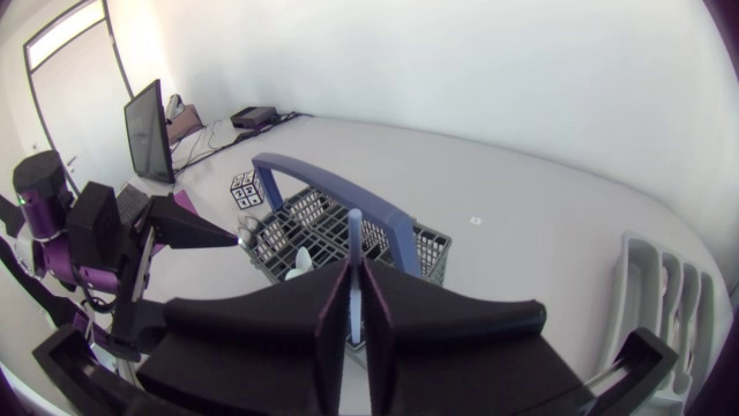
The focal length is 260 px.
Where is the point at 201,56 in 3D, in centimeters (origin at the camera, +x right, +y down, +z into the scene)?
(-102.0, -89.9, 130.5)

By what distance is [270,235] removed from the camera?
31.6 cm

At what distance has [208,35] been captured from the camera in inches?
43.73

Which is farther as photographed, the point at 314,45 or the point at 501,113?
the point at 314,45

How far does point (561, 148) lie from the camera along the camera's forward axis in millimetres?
471

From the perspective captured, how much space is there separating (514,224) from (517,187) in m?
0.106

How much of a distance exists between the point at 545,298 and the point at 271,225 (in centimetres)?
38.6

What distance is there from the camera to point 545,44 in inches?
14.44

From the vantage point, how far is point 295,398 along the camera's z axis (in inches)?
1.22

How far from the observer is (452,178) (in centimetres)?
51.7

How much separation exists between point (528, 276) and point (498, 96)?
40.9cm

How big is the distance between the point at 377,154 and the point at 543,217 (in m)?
0.412

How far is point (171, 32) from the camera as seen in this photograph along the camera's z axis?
4.634ft

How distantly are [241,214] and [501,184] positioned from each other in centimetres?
56.7

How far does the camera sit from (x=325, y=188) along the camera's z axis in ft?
0.653

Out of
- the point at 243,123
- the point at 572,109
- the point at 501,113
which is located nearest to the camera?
the point at 572,109

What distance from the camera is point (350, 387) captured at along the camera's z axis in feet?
0.817

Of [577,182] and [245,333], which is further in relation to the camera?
[577,182]

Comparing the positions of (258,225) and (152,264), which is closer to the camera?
(258,225)

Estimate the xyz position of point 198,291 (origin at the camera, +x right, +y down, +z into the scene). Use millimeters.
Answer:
(-302, 182, 402)

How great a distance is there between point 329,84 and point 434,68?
38.6cm

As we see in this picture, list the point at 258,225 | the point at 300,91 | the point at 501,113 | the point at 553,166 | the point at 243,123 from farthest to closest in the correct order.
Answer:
the point at 243,123 > the point at 300,91 > the point at 501,113 > the point at 553,166 > the point at 258,225

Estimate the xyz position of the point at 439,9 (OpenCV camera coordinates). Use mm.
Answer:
(183, -420, 468)
